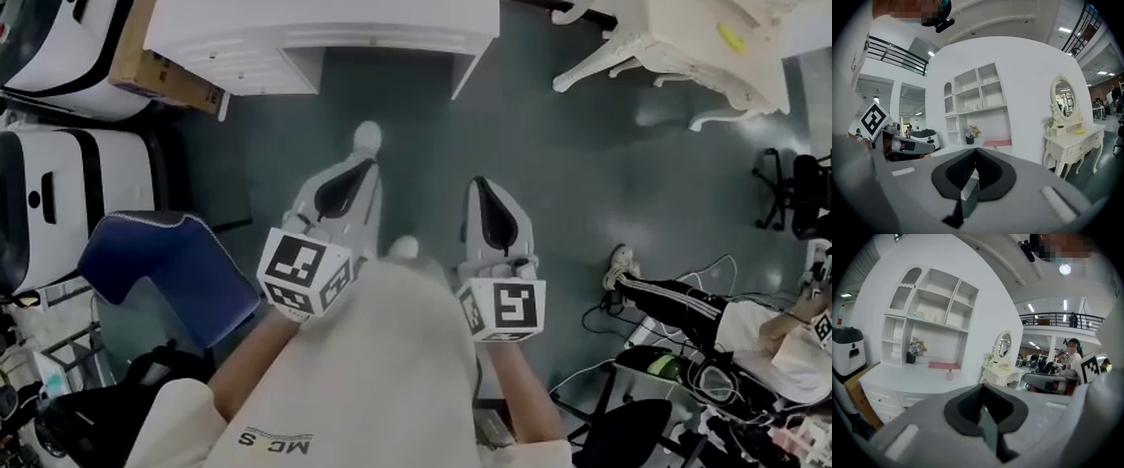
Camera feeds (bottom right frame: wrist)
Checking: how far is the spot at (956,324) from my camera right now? 106.5 centimetres
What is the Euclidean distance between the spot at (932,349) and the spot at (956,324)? 53.1 centimetres
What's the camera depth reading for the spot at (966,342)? 103.1 centimetres
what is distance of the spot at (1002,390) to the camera 8.0 centimetres
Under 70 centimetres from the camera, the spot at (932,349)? no
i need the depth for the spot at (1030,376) 13.1 centimetres
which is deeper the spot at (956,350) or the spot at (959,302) the spot at (956,350)
